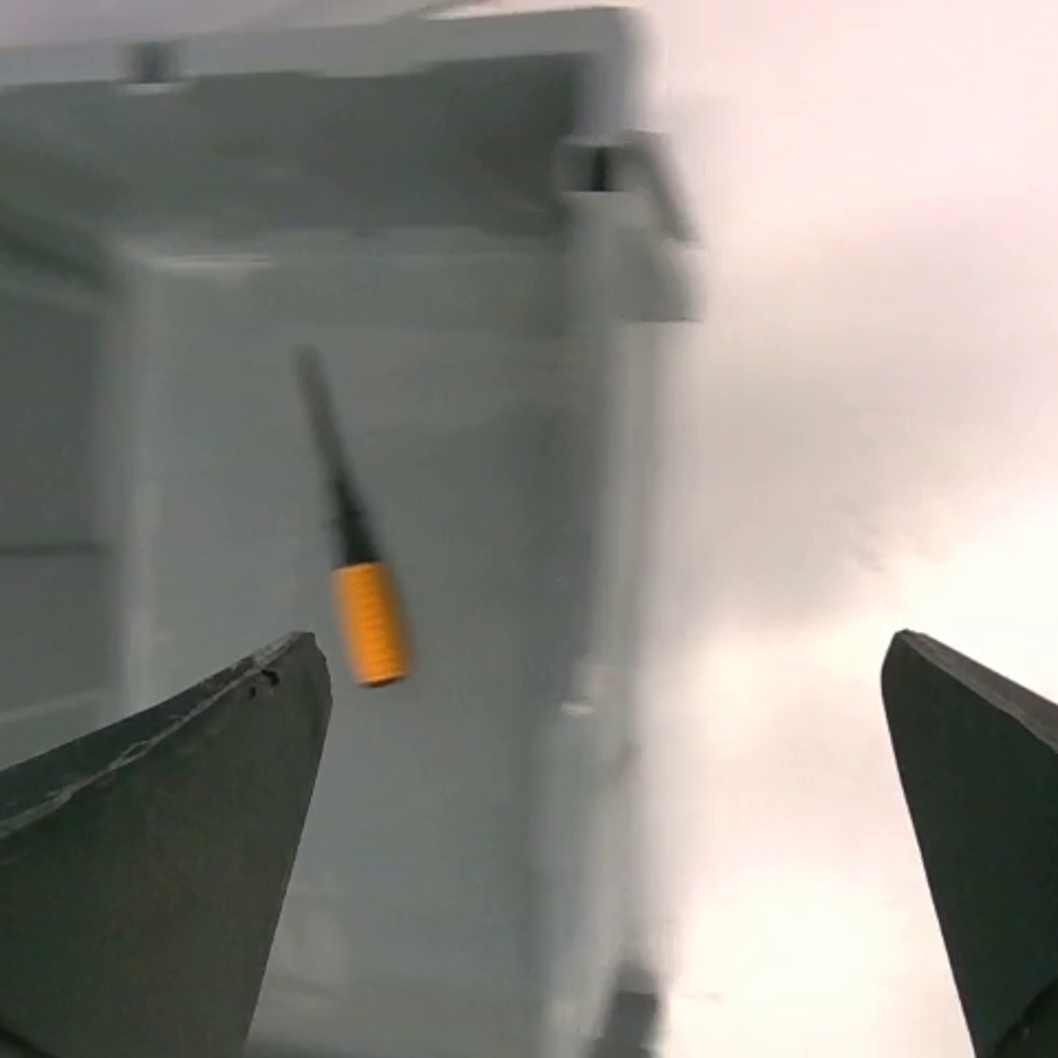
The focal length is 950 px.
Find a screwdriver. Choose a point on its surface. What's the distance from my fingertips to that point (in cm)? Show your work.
Where the fingertips would meet: pixel (607, 651), depth ≈ 14.9 cm
Screwdriver: pixel (364, 585), depth ≈ 42.7 cm
Ahead = object depth − fingertip depth = 42.7 − 14.9 = 27.8 cm
Right of the fingertips ≈ -11.1 cm
Down from the fingertips ≈ 0.4 cm
Distance = √(ahead² + right² + down²) = √(27.8² + (-11.1)² + 0.4²) = 29.9 cm
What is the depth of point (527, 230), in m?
0.42
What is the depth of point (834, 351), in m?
0.41
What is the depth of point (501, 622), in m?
0.43
